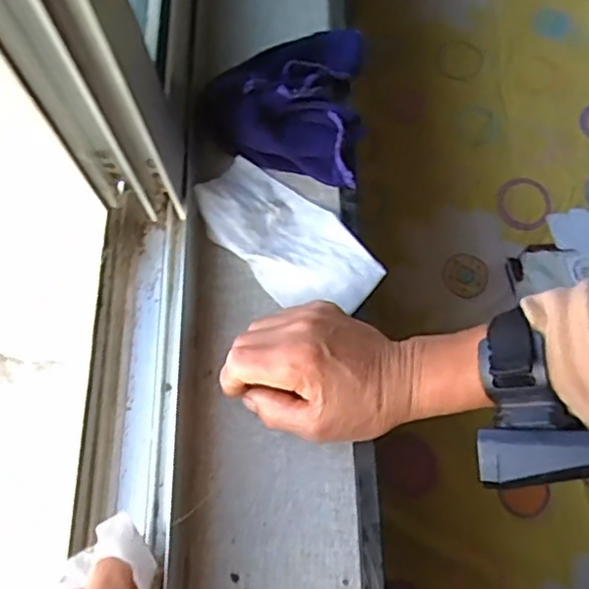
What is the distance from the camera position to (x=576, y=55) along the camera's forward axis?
0.98 m

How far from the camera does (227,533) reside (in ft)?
1.28

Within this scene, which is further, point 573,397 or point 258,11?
point 258,11

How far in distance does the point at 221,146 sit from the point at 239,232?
0.271 feet

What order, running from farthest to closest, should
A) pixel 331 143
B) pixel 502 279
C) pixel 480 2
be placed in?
pixel 480 2, pixel 502 279, pixel 331 143

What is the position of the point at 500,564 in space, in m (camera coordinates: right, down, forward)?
(0.230, 0.302, 0.718)

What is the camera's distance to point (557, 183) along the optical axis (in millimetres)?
905

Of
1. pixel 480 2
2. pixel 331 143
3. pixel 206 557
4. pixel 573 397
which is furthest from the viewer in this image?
pixel 480 2

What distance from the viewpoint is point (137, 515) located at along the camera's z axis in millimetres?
387

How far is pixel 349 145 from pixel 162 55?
0.483 feet

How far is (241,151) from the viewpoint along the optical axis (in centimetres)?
49.0

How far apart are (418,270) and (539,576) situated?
0.38 m

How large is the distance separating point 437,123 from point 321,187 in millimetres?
512

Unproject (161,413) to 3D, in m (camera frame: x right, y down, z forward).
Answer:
(-0.086, 0.077, 0.412)

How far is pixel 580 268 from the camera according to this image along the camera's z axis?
763mm

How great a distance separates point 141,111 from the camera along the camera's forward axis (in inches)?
13.66

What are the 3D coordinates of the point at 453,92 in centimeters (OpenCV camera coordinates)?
(23.6, -29.9, 95.7)

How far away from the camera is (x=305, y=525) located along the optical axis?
396 mm

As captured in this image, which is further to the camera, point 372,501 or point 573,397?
point 372,501

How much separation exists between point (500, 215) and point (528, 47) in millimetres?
289

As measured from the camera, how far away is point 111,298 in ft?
1.40

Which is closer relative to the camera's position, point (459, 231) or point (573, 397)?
point (573, 397)

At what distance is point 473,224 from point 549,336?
1.794 feet
